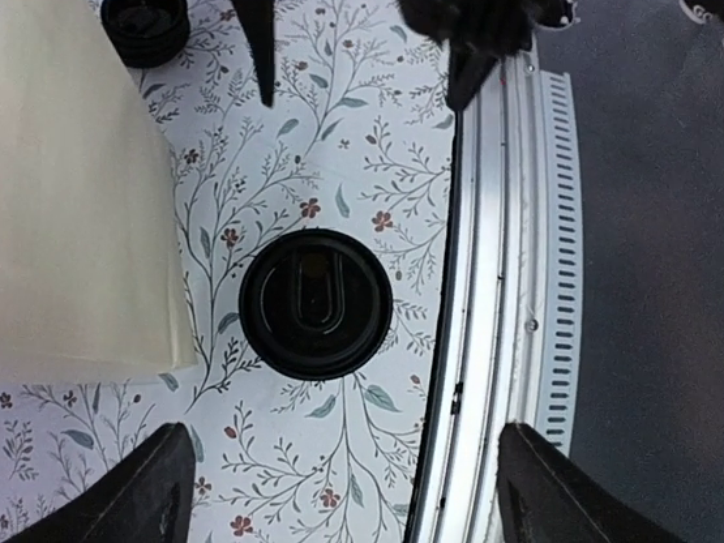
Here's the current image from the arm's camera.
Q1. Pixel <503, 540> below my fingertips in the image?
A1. yes

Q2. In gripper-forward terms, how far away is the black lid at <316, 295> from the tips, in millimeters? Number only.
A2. 141

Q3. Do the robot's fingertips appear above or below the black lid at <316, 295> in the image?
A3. below

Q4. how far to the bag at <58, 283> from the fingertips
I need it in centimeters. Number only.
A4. 13.0

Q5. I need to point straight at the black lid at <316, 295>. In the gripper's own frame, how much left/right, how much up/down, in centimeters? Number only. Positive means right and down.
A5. -1.6, 5.3

